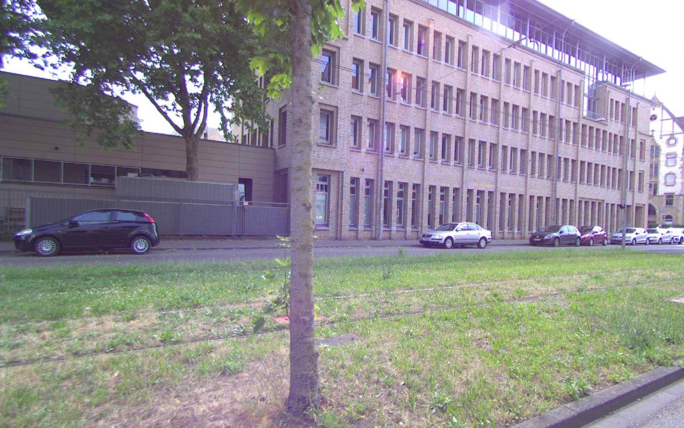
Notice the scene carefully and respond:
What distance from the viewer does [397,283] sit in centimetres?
793

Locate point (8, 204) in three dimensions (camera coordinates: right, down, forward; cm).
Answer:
(-1477, -38, 1694)

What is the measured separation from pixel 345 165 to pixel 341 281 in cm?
1485

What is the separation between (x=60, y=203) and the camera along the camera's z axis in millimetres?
15524

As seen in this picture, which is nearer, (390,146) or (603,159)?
(390,146)

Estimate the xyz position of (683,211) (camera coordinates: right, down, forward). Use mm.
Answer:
(61473, -500, 67277)

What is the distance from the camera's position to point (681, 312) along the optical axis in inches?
237

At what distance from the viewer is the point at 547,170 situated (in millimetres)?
33020

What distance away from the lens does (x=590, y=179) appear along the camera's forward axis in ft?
121

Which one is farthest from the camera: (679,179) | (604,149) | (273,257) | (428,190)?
(679,179)

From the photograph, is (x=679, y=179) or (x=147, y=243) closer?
(x=147, y=243)

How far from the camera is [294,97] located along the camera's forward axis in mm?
2485

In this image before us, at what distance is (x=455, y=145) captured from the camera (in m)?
27.6

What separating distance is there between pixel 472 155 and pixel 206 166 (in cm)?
1850

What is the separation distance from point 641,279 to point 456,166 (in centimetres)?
1822

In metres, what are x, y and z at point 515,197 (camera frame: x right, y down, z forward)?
(14.10, -1.27, 30.55)

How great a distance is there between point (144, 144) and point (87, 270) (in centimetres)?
1335

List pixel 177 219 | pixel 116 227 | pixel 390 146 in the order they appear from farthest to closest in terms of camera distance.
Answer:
pixel 390 146 → pixel 177 219 → pixel 116 227

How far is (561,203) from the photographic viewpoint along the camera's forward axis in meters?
34.4

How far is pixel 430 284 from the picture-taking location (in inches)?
302

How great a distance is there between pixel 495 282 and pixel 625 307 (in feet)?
8.38

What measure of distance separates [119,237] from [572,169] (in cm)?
3674

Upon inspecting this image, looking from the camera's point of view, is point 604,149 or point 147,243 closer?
point 147,243
